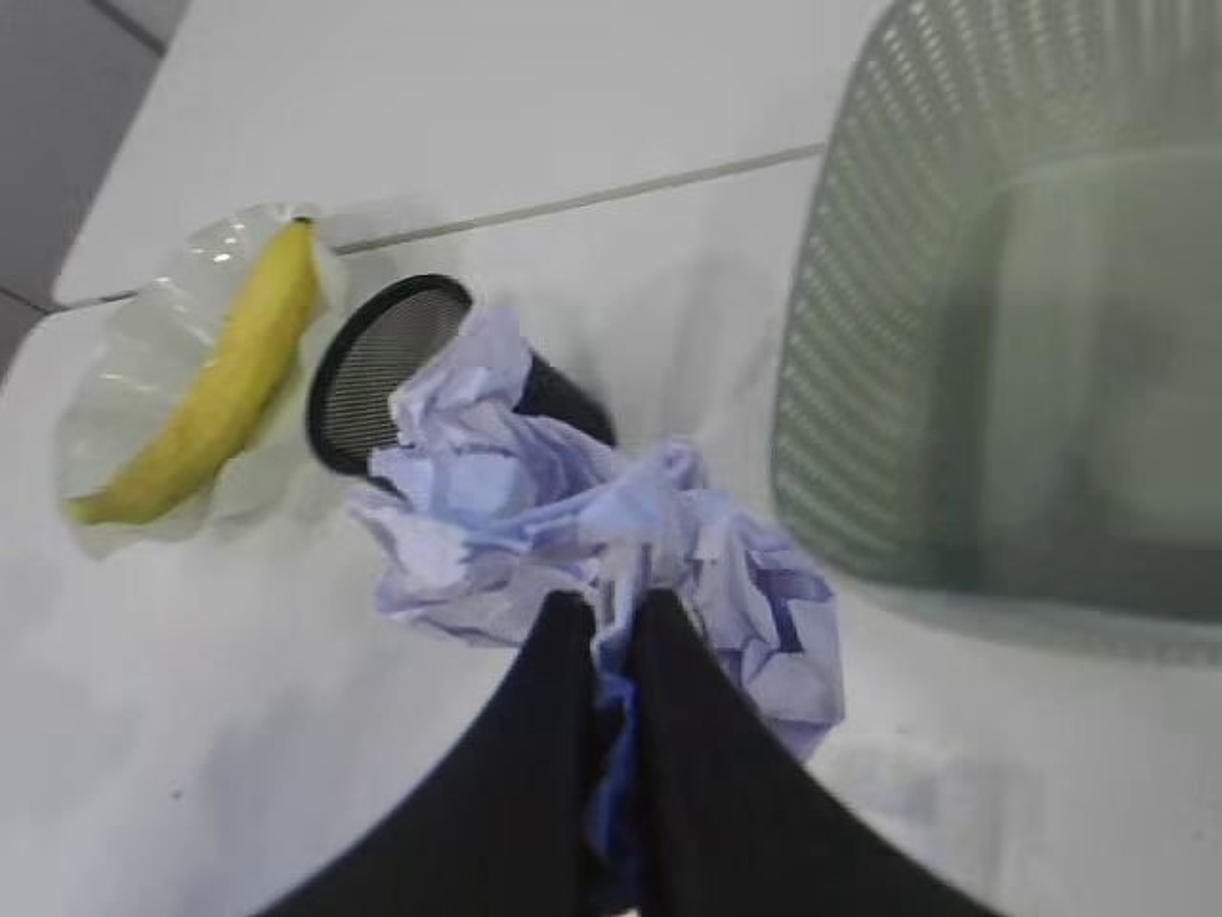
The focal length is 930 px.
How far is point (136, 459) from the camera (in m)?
0.52
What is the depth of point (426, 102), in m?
0.62
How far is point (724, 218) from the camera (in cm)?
43.5
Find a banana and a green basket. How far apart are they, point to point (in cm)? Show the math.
Banana: at (220, 383), depth ≈ 53.6 cm
Green basket: at (993, 344), depth ≈ 33.3 cm
Offset in the image plane ≈ 35.8 cm
Depth offset = 53.6 - 33.3 = 20.3 cm
Straight-line distance = √(offset in the image plane² + depth offset²) = √(35.8² + 20.3²) = 41.2 cm
